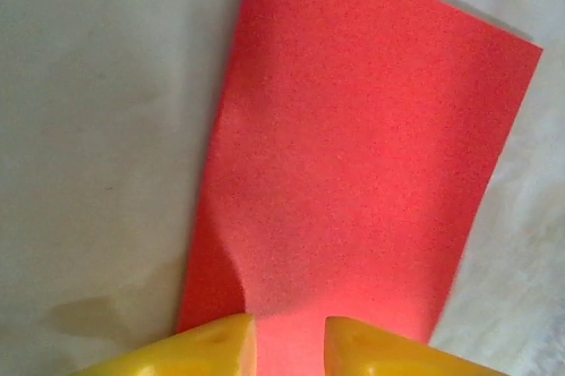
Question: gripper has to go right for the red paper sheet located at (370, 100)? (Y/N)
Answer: Y

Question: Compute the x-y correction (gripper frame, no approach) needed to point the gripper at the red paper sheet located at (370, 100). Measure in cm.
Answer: Right by 1.7 cm, up by 4.5 cm

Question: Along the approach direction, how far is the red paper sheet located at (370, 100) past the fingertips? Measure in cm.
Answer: About 2.1 cm

